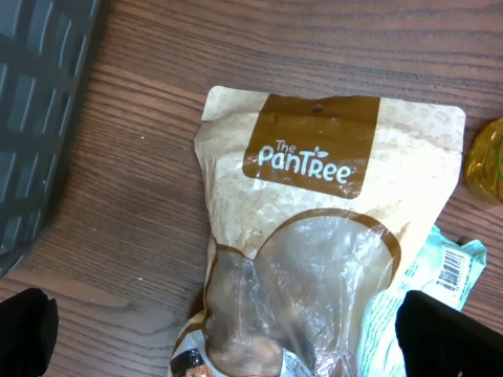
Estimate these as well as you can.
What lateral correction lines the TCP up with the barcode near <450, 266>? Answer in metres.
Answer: right: 0.150 metres
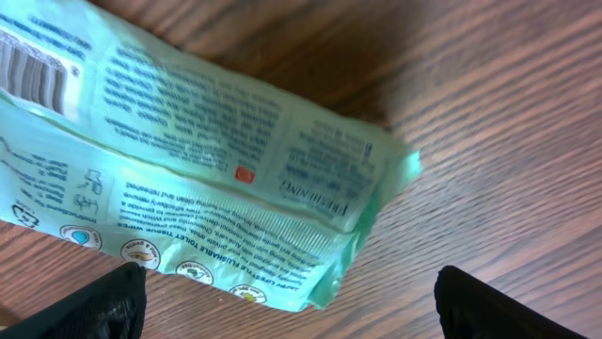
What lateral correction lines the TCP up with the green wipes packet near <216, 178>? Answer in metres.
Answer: left: 0.024 metres
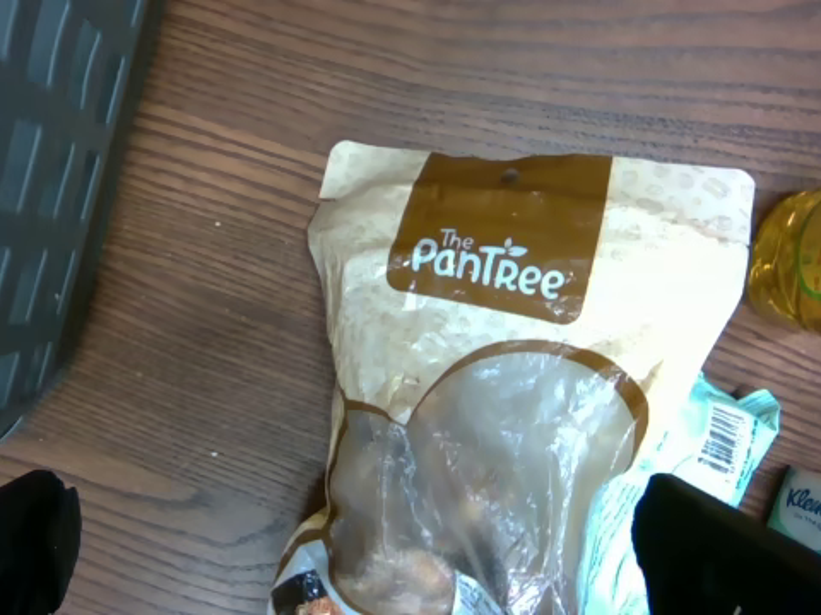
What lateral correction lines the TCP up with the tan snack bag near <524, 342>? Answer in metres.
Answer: right: 0.067 metres
